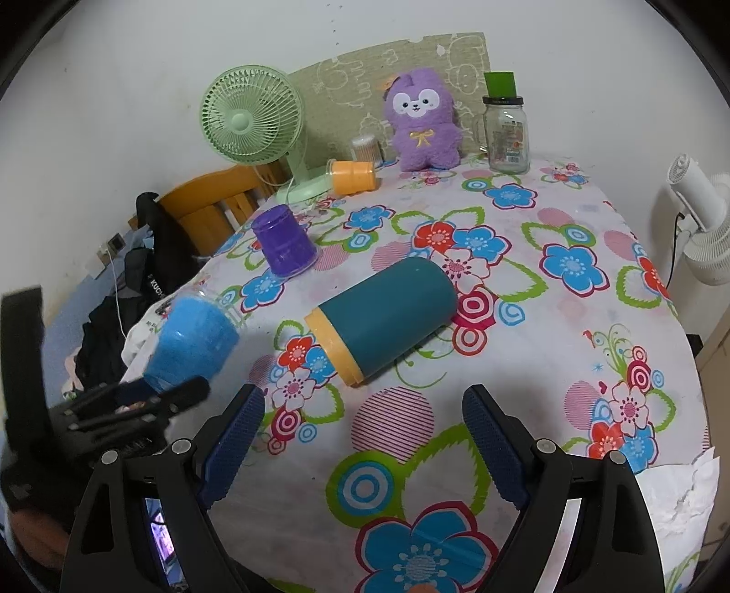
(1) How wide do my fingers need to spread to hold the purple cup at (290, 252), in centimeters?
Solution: Roughly 6 cm.
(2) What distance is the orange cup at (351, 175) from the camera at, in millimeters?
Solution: Roughly 450 mm.
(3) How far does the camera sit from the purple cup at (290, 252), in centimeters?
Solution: Roughly 33 cm.
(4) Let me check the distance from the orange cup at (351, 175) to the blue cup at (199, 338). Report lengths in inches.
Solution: Roughly 15 in.
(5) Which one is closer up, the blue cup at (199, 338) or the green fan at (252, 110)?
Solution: The blue cup.
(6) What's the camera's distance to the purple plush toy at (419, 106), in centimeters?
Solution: Roughly 41 cm.
